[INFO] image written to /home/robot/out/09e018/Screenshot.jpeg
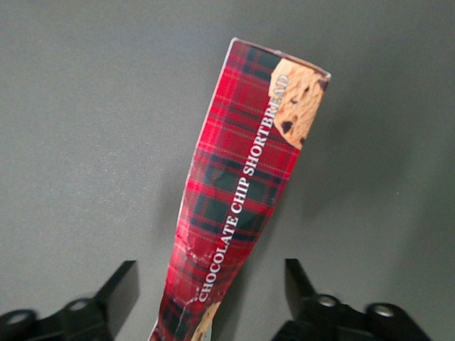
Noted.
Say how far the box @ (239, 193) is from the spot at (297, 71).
2.3 inches
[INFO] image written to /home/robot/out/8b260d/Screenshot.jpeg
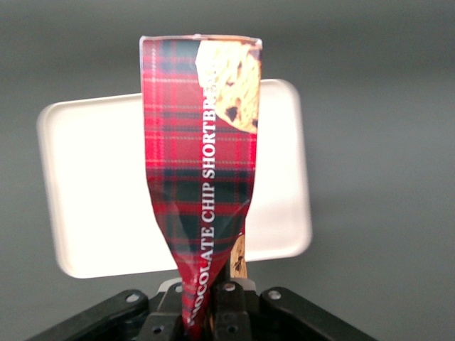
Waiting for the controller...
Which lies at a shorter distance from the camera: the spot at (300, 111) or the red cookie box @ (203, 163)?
the red cookie box @ (203, 163)
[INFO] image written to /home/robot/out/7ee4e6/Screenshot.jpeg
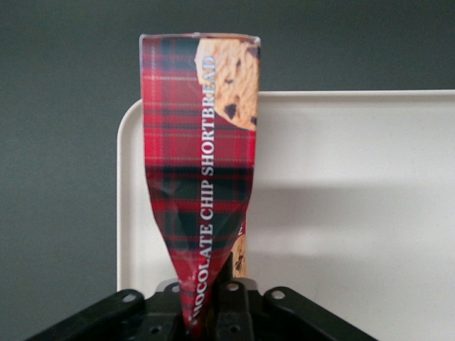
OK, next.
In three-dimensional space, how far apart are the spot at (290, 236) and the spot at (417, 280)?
3.8 inches
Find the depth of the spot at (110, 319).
3.8 inches
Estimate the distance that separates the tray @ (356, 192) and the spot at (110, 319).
7.0 inches
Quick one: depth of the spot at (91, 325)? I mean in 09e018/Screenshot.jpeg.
3.5 inches
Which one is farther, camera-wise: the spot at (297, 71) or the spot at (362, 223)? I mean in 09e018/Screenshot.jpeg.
the spot at (362, 223)
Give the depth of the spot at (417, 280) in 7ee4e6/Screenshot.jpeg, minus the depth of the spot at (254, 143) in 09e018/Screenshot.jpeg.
3.2 inches
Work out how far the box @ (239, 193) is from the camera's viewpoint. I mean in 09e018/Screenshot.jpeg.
4.9 inches
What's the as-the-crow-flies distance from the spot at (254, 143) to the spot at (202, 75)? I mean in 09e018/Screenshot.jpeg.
3.3 inches
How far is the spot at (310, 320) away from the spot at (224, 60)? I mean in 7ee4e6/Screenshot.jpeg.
3.5 inches
